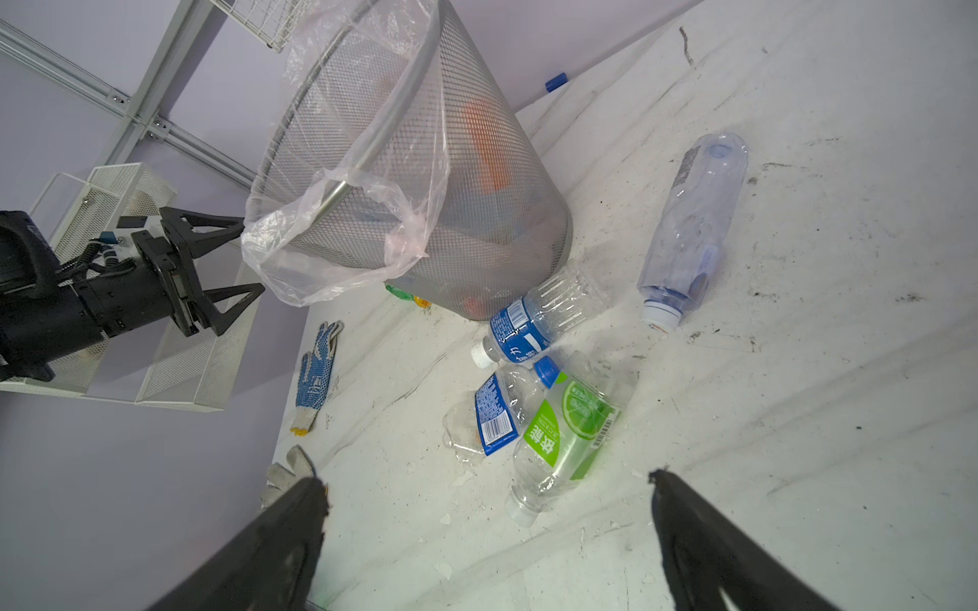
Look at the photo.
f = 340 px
right or left: where does the bottle at (698,213) have to go to get to the blue-dotted glove at (317,361)?
1) right 2) left
Answer: 2
To reach where the blue-dotted glove at (317,361) sits, must the bottle at (698,213) move closer to the camera or farther from the camera?
1) farther 2) closer
Answer: 1
From the blue-dotted glove at (317,361), is the bottle at (698,213) down or up in the frame?
1) down 2) up
Answer: 2
